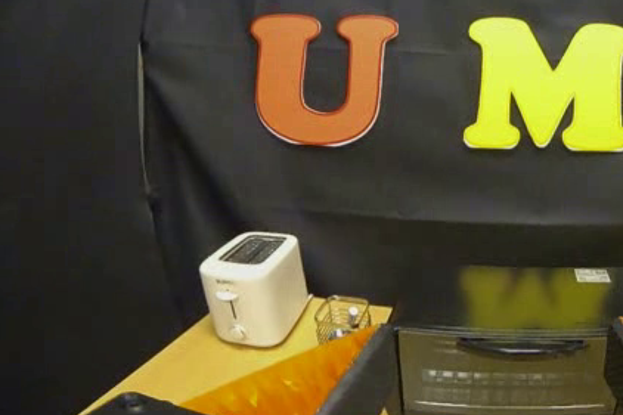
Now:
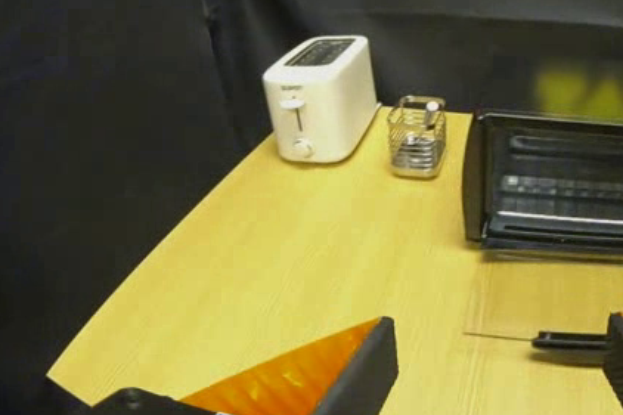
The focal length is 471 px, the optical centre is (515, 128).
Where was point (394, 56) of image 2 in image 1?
[325, 252]
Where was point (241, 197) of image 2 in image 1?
[181, 372]
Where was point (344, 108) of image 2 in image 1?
[275, 302]
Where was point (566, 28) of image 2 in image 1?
[486, 225]
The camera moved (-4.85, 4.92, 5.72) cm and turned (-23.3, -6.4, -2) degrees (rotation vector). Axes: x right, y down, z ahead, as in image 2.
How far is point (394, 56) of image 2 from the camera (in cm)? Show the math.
Same point in image 1: (325, 252)
Lens distortion: too large to triangulate
Depth by eye ≈ 85.8 cm
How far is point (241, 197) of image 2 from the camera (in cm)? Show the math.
Same point in image 1: (181, 372)
Lens distortion: too large to triangulate
Depth by eye ≈ 54.7 cm
